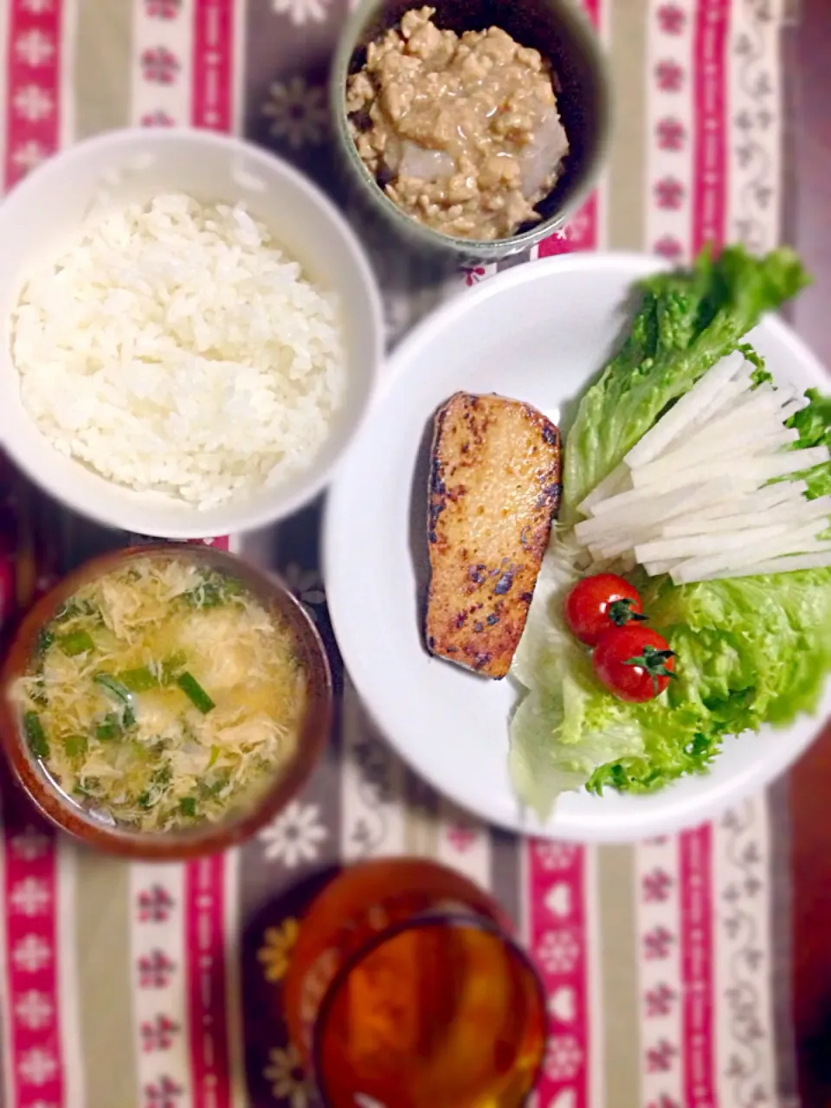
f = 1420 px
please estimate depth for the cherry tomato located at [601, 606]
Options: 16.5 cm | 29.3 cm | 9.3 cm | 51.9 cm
51.9 cm
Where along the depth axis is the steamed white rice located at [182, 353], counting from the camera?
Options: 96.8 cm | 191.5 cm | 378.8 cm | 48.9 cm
48.9 cm
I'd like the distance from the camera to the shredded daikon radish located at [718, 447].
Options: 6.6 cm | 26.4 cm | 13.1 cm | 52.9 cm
52.9 cm
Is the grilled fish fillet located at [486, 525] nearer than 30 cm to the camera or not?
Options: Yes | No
No
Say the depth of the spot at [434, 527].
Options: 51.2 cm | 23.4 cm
51.2 cm
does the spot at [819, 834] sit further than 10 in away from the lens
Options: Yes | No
Yes
